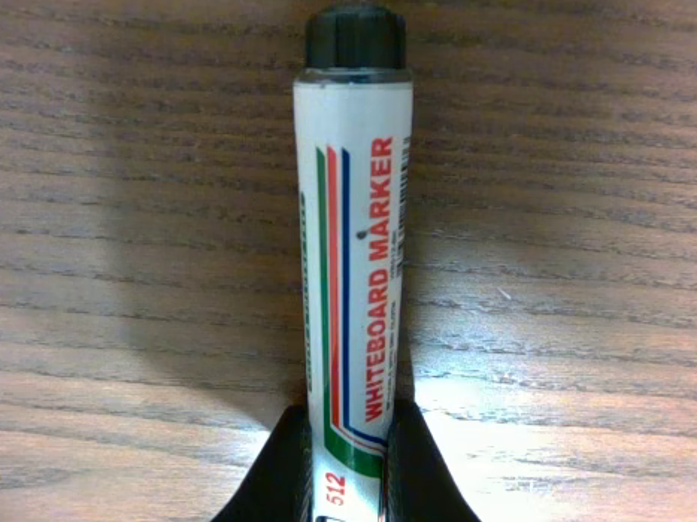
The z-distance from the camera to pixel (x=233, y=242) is 8.1 centimetres.
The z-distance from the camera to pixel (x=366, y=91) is 6.1 centimetres.
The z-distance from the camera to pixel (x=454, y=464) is 10.1 centimetres.
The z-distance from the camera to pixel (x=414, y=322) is 8.8 centimetres.
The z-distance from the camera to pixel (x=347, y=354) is 7.4 centimetres.
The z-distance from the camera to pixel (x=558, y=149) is 7.7 centimetres.
